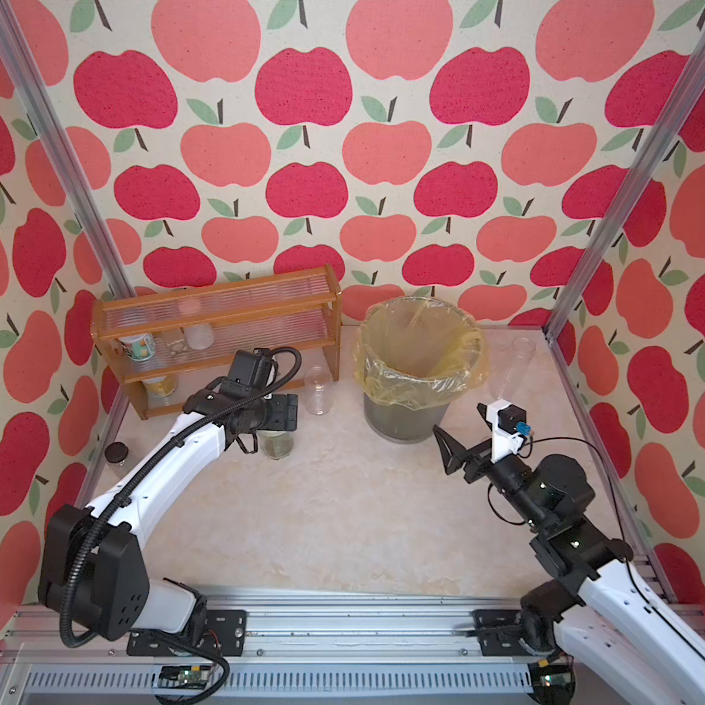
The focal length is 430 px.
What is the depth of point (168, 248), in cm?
108.0
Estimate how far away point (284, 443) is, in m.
0.973
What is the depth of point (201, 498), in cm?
91.6
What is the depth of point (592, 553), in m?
0.556
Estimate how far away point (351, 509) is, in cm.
90.1
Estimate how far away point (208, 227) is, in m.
1.033
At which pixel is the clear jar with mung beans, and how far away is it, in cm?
(318, 379), 99.3 cm
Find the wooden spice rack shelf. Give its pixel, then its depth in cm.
(145, 342), 93.0 cm
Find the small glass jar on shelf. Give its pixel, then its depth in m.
(179, 351), 0.964 m
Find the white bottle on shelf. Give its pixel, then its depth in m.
(199, 336), 0.971 m
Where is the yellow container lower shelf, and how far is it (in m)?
(163, 385), 1.034 m
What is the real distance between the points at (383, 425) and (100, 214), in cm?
81.6
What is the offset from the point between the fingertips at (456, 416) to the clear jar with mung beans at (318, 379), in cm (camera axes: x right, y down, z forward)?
-23.9, -5.8, 25.8
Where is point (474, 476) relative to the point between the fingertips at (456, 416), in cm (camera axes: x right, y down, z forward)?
0.8, 8.5, -6.5
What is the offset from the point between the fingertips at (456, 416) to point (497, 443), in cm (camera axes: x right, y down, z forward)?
2.9, 2.7, -10.3
